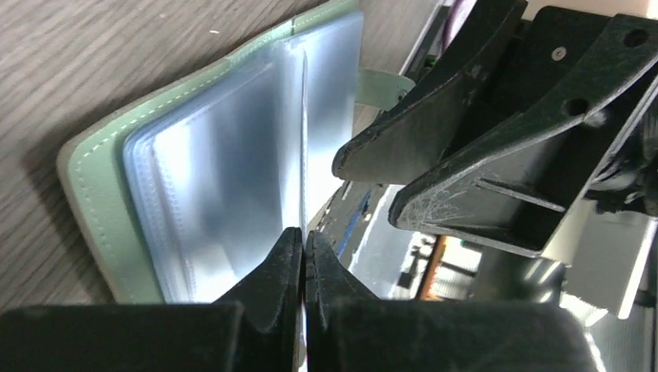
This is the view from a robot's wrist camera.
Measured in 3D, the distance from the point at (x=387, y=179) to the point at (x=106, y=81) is 13 centimeters.
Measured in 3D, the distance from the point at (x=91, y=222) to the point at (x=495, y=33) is 18 centimeters.
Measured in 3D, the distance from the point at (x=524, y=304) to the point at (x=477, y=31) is 19 centimeters.
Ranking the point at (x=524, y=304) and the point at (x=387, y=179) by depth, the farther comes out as the point at (x=387, y=179).
